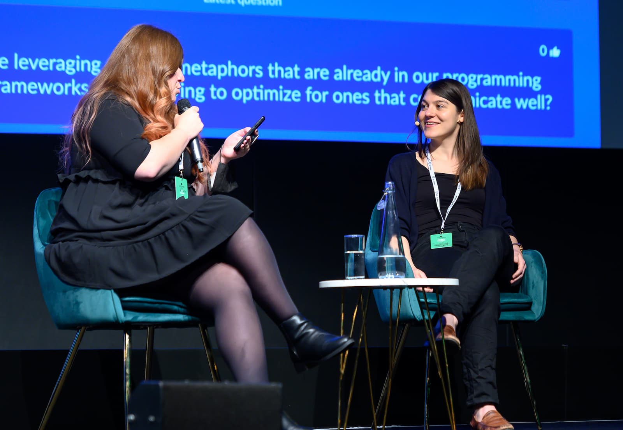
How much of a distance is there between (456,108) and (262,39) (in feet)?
4.10

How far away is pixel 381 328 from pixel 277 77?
5.00ft

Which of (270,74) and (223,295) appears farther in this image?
(270,74)

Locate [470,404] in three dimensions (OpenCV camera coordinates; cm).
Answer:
(49, 59, 448)

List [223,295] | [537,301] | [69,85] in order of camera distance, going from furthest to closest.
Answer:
[69,85] > [537,301] > [223,295]

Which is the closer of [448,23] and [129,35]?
[129,35]

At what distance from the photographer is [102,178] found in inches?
158

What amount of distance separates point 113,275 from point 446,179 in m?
2.27

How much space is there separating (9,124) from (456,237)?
6.91 ft

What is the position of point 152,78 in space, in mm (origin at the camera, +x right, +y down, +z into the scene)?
(-461, -397, 4199)

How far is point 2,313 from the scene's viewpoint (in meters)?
6.78

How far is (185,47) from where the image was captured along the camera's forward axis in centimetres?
665

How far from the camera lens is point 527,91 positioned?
23.6ft

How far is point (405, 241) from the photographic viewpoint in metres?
5.35

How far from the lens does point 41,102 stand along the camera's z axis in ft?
20.9

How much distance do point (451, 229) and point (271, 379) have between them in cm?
94

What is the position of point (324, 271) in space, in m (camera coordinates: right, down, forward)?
(0.07, 0.29, 7.39)

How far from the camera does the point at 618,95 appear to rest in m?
7.54

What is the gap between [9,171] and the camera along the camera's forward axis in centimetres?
677

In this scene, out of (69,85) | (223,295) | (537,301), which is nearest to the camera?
(223,295)

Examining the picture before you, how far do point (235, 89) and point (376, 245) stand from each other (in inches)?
67.8

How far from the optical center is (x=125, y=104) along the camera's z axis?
404 cm

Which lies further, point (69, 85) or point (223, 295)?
point (69, 85)
